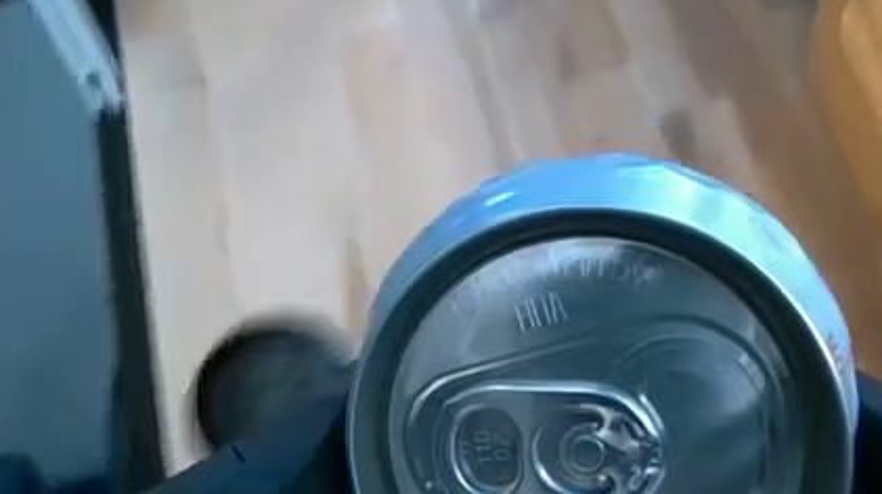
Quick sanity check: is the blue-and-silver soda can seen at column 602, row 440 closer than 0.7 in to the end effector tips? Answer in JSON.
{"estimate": false}

